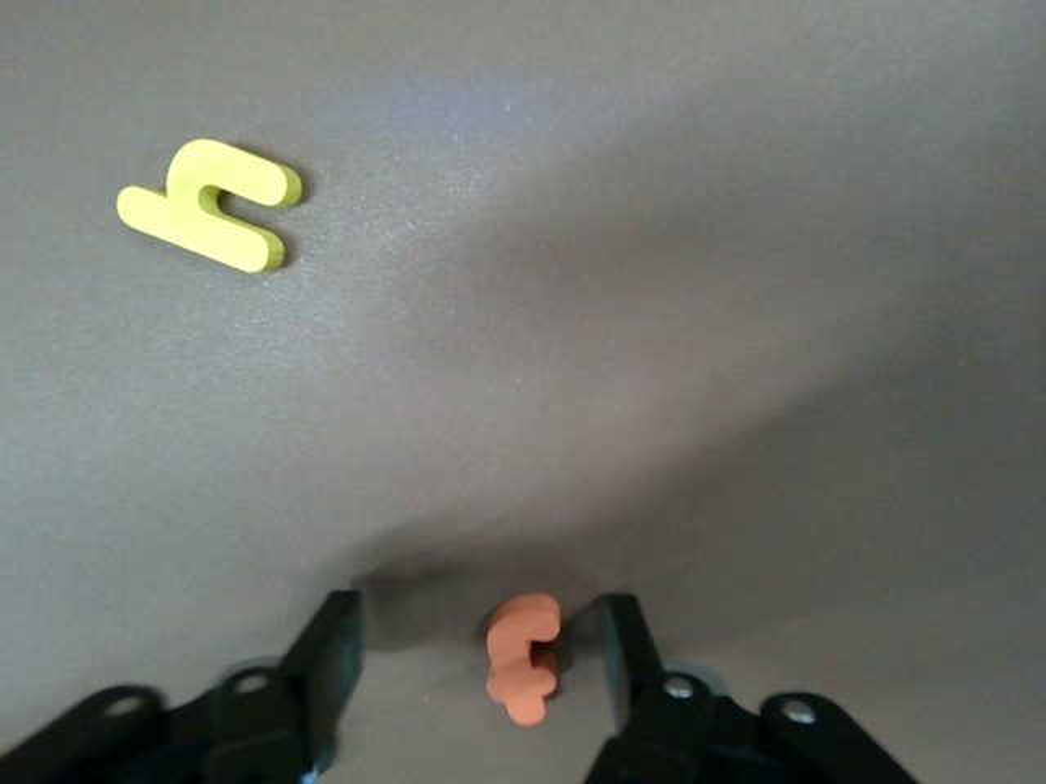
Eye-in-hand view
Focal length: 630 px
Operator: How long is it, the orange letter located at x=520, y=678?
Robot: That's around 0.032 m.
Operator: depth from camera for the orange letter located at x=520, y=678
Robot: I'd say 0.151 m.
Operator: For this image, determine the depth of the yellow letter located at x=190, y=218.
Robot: It's roughly 0.131 m from the lens.
